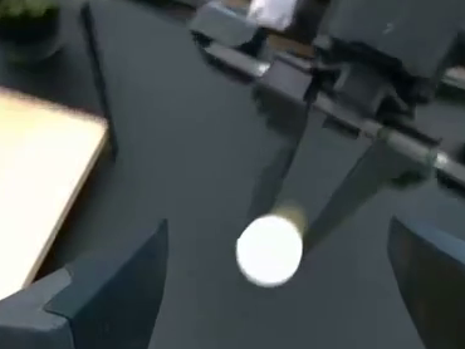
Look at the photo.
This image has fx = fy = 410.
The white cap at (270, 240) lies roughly 0.063 m from the fingertips.
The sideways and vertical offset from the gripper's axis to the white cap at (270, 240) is 0.003 m right and 0.032 m down.
